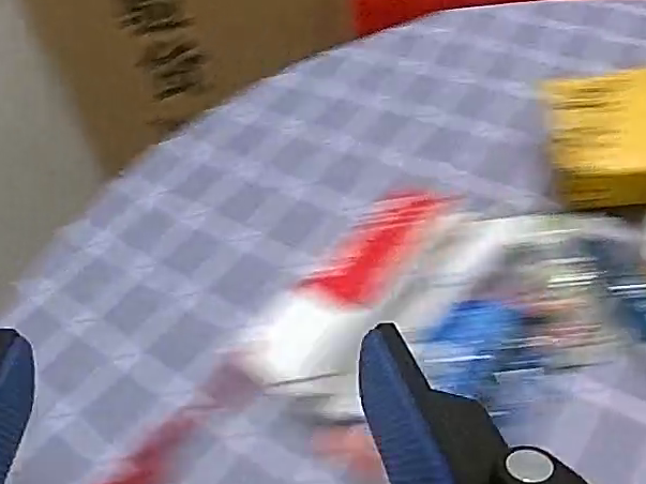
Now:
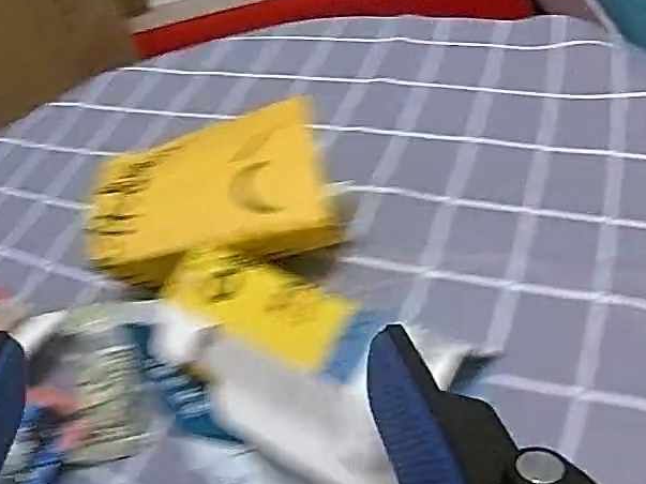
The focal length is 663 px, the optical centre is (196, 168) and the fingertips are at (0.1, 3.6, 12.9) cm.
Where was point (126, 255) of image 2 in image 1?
[611, 167]
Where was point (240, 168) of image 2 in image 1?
out of view
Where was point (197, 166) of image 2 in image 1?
out of view
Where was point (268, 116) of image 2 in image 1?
out of view
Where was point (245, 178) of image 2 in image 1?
out of view
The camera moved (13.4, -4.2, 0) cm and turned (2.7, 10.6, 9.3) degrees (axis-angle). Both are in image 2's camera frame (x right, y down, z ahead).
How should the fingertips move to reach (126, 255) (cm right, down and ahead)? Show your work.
Same point in image 1: (611, 167)
Lens distortion: too large to triangulate
Estimated depth ≈ 23.7 cm
Right of the camera = (x - centre x) * depth / focal length = (126 - 196) * 23.7 / 663 = -2.5 cm
Down from the camera = (y - centre y) * depth / focal length = (255 - 168) * 23.7 / 663 = 3.1 cm
Offset = (right, down, depth) - fingertips = (-2.5, 3.1, 23.7) - (0.1, 3.6, 12.9) = (-2.6, -0.5, 10.8) cm
Between the fingers? no
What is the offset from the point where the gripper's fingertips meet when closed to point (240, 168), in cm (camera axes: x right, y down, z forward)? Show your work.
Same point in image 1: out of view, so can't triangulate
Estimated depth ≈ 24.1 cm
Right of the camera = (x - centre x) * depth / focal length = (240 - 196) * 24.1 / 663 = 1.6 cm
Down from the camera = (y - centre y) * depth / focal length = (168 - 168) * 24.1 / 663 = 0.0 cm
Offset = (right, down, depth) - fingertips = (1.6, 0.0, 24.1) - (0.1, 3.6, 12.9) = (1.5, -3.6, 11.2) cm
Between the fingers? no
